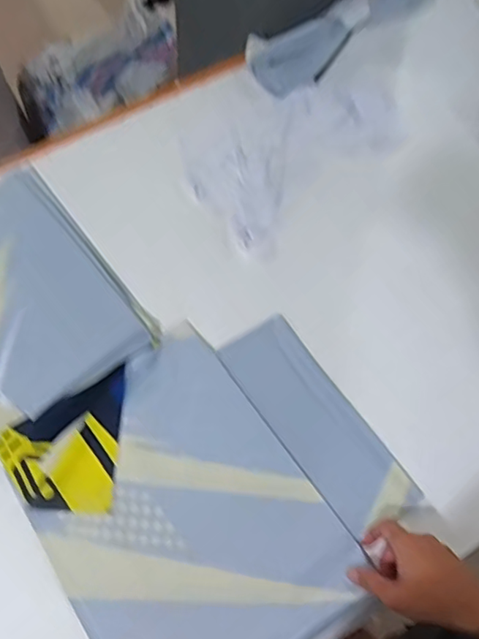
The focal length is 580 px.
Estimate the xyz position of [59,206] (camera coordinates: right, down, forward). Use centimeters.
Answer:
(-25.0, -15.2, 81.2)

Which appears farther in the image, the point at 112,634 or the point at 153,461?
the point at 153,461

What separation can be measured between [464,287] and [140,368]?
18.32 inches

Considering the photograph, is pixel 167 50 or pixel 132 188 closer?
pixel 132 188

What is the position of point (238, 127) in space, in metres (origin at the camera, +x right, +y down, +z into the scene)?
(-0.006, -0.274, 0.901)

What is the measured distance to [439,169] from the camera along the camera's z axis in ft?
2.97

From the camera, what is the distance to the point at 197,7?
1.15 m

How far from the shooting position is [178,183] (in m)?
0.84

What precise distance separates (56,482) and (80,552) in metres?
0.09

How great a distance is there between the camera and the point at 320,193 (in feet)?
2.87

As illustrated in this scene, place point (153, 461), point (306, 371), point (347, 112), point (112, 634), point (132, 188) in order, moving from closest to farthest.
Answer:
1. point (112, 634)
2. point (153, 461)
3. point (306, 371)
4. point (132, 188)
5. point (347, 112)

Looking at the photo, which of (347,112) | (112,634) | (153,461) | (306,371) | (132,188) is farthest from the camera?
(347,112)

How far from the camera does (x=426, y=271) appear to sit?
0.85m

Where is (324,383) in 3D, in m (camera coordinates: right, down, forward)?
(0.103, 0.081, 0.715)

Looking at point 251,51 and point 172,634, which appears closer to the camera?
point 172,634

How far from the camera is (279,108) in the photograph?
92.6cm

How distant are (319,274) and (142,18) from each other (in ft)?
3.66

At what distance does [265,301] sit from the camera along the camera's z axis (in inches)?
32.40

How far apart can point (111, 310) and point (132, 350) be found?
5.6 centimetres

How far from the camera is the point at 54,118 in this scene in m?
1.63

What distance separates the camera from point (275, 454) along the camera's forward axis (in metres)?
0.67

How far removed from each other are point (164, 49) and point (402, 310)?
45.65 inches

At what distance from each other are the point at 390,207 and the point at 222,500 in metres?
0.49
